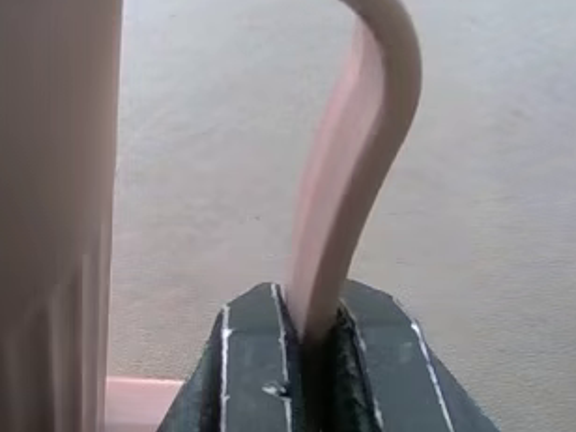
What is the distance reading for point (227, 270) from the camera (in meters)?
0.14

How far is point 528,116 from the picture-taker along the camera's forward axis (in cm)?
17.6

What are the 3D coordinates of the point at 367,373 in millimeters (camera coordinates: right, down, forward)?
(8, 15, 72)

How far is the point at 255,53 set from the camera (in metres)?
0.21

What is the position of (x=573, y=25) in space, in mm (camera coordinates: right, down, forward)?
(77, -52, 207)

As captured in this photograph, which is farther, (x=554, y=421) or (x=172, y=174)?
(x=172, y=174)

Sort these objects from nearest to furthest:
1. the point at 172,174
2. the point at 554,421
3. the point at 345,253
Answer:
the point at 345,253 < the point at 554,421 < the point at 172,174

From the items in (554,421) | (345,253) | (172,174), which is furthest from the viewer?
(172,174)

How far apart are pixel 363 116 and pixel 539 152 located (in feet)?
0.35

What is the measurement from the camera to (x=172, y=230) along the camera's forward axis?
15.4cm

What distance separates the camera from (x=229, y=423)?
0.06m

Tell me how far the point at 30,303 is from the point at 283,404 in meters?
0.03

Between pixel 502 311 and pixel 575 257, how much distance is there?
1.9cm

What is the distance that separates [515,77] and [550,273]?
0.07 m

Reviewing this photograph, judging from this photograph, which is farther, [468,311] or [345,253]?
[468,311]

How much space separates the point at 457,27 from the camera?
0.21m

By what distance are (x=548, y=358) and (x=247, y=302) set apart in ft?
0.22

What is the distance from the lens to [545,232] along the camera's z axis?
0.15 m

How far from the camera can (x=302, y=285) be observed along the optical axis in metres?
0.08

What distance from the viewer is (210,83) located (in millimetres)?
197

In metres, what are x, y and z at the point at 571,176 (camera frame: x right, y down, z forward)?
(0.058, -0.008, 0.158)

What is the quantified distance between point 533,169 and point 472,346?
5.0 cm
